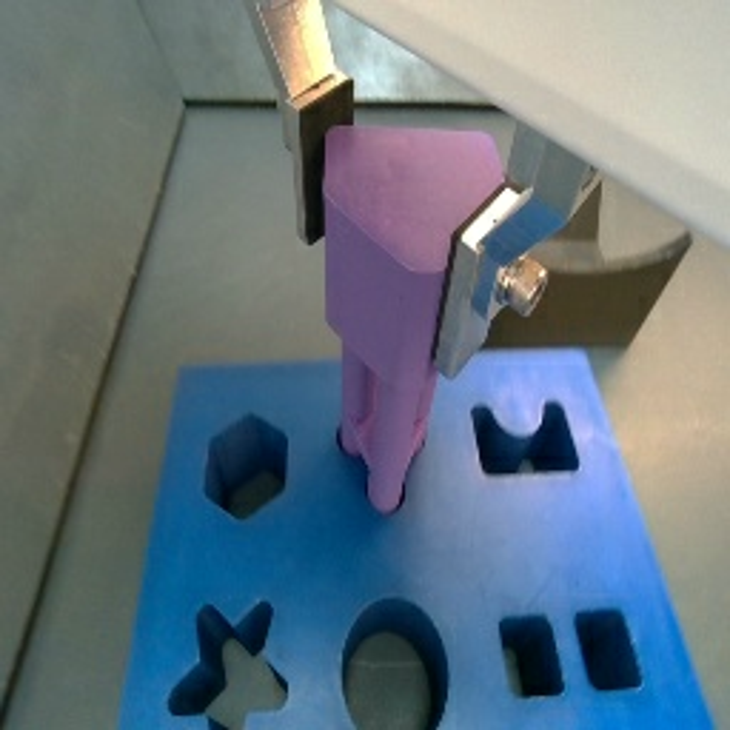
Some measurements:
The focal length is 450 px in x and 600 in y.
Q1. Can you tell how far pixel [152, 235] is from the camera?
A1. About 14.4 inches

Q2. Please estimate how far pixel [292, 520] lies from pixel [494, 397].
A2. About 4.5 inches

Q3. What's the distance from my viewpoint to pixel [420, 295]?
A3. About 5.3 inches

